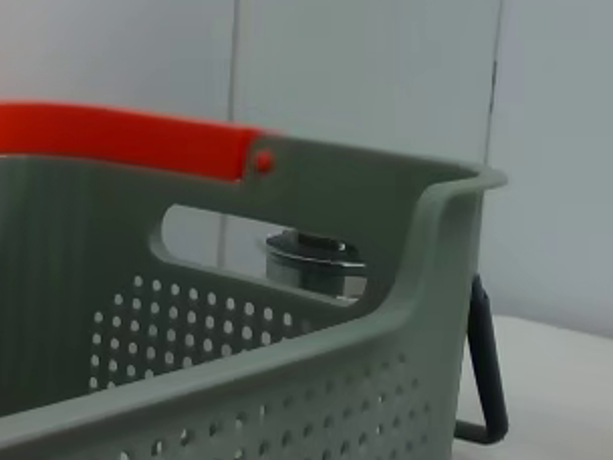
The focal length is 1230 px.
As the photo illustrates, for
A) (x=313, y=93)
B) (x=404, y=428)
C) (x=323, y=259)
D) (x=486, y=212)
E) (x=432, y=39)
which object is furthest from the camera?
(x=486, y=212)

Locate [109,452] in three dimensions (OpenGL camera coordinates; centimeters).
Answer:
(-4.4, -5.0, -27.7)

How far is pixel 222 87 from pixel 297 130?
0.084 m

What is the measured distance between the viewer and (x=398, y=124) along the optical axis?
0.880m

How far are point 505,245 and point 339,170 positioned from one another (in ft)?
1.889

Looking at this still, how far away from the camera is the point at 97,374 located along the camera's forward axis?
1.804 feet

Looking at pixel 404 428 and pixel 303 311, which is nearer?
pixel 404 428

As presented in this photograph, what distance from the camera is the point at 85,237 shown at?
551 mm

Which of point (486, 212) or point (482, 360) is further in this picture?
point (486, 212)

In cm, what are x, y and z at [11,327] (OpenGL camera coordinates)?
(-13.4, -4.5, -55.4)

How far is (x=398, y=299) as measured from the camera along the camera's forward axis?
0.366 meters

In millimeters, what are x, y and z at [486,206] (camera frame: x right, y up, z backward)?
(149, 20, -1033)

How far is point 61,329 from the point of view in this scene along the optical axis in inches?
21.81

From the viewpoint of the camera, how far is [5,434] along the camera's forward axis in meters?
0.246

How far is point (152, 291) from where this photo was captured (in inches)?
21.16

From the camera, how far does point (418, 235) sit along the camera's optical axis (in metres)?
0.369

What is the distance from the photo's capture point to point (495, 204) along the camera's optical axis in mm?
1030

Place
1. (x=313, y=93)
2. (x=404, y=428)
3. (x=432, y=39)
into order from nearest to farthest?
(x=404, y=428), (x=313, y=93), (x=432, y=39)

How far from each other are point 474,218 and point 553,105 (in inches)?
23.98

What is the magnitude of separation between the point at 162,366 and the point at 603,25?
0.559 m

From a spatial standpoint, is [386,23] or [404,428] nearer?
[404,428]

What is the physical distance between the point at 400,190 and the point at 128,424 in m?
0.200

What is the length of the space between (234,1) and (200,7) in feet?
0.098
